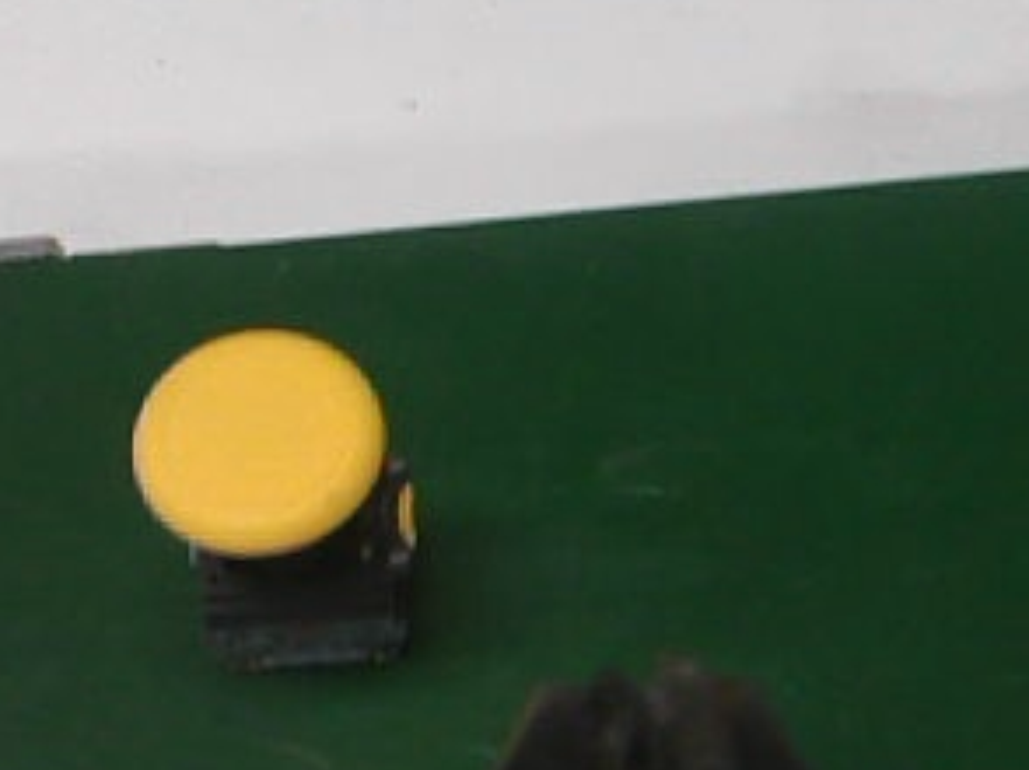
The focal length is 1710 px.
A tight bounding box around the green conveyor belt at x=936, y=460 must grow to also include the yellow mushroom-head push button at x=260, y=435. Which side edge has to be pushed outward, the left or right one? Answer in JSON.
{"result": "left"}
Is the yellow mushroom-head push button at x=260, y=435 lost if only the left half of the frame is kept? Answer in JSON.
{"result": "no"}
Would turning the camera right swing it toward or away from the green conveyor belt at x=936, y=460? Answer in JSON.
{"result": "toward"}
